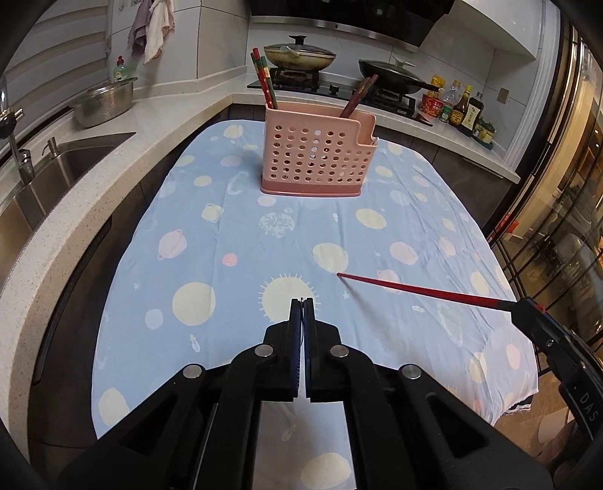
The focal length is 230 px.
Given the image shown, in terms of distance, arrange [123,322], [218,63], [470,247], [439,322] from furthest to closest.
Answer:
[218,63] → [470,247] → [439,322] → [123,322]

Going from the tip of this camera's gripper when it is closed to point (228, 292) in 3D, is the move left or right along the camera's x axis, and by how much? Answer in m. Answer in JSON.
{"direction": "left", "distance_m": 0.083}

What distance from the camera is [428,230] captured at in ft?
1.25

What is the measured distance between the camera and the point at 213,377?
69 mm

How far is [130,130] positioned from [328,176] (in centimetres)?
48.7

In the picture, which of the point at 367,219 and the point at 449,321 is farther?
the point at 367,219

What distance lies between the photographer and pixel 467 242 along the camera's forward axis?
15.24 inches

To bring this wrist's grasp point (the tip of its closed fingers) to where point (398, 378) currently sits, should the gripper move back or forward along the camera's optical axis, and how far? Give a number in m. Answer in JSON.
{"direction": "back", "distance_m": 0.067}

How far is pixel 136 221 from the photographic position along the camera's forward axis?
355mm

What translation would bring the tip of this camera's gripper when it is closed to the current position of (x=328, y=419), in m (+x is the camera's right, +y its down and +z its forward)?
(0.025, 0.131, 0.043)

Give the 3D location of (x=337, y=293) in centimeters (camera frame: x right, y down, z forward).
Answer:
(4.2, 5.8, 27.2)

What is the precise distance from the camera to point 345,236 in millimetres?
335

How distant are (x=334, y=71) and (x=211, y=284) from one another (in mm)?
1276

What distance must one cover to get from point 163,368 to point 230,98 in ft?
2.54

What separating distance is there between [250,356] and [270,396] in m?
0.02

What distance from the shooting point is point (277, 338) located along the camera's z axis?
0.09 metres

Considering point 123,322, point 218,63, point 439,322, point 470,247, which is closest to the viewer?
point 123,322

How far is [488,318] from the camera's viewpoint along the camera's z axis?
0.884 ft

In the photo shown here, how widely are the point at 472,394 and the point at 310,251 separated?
0.987 feet

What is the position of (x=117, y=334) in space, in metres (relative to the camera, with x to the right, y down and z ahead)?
(-0.208, 0.101, 0.185)

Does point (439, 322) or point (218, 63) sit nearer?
point (439, 322)

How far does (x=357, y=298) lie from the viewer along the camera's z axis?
27.1 centimetres

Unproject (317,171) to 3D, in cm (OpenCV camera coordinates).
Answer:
(2.4, -11.7, 35.8)

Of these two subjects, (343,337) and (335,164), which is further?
(335,164)

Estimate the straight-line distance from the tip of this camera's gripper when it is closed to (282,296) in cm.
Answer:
13.3

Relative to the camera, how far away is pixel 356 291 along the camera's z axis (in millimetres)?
277

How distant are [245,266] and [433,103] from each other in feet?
4.07
